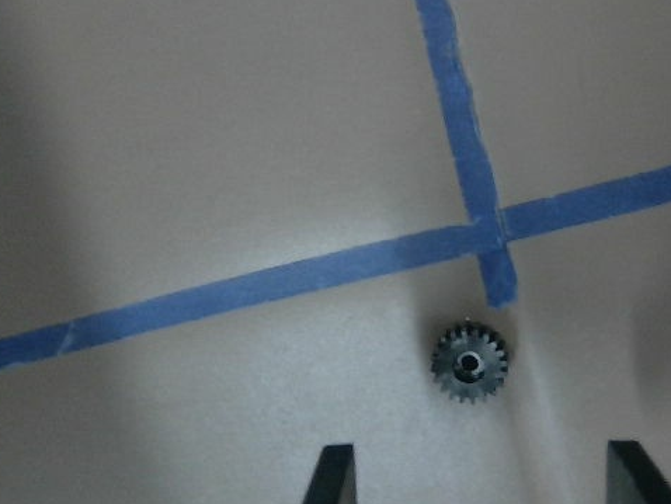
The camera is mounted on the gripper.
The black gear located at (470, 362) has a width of 22 millimeters.
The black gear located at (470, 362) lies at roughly 191 millimeters from the camera.
